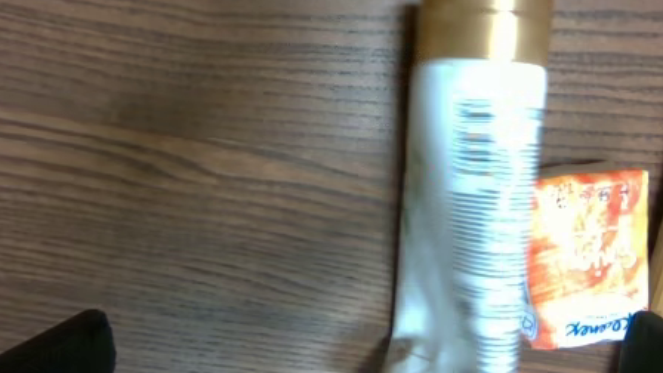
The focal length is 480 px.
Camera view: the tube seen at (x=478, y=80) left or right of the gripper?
right
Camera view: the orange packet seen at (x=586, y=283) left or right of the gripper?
right
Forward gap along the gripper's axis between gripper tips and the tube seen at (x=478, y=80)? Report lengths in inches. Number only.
3.7
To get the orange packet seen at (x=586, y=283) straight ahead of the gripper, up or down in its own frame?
down
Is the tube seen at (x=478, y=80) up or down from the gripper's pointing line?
up
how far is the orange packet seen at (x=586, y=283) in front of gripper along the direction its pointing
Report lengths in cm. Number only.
8.8
